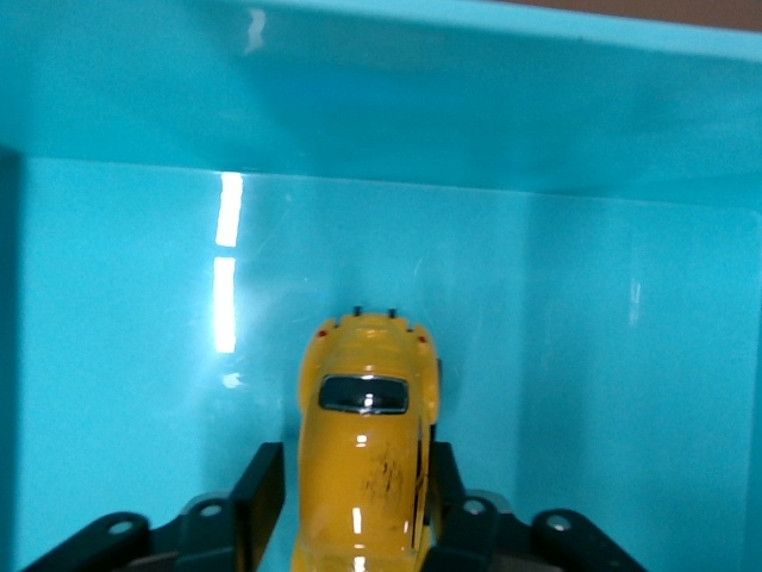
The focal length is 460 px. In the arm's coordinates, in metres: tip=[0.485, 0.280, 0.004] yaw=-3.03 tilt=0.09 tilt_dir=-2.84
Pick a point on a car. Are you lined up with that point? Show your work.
Car: pixel (363, 418)
Going straight down, the gripper lands at: (355, 465)
Offset right in the picture ≈ 0.002 m
Offset up in the picture ≈ 0.028 m
Picture right, in the arm's axes = (cos(yaw), sin(yaw)) = (cos(-3.03), sin(-3.03)) = (-0.994, -0.111)
Picture up, in the arm's axes = (-sin(yaw), cos(yaw)) = (0.111, -0.994)
Move = offset right * picture right + offset up * picture up = 0.002 * (-0.994, -0.111) + 0.028 * (0.111, -0.994) = (0.001, -0.028) m
Goal = tip + move = (0.485, 0.280) + (0.001, -0.028) = (0.486, 0.252) m
Distance to move = sqrt(0.001^2 + (-0.028)^2) = 0.028 m
Lined up (within 0.02 m)? 0.028 >= 0.02, so no
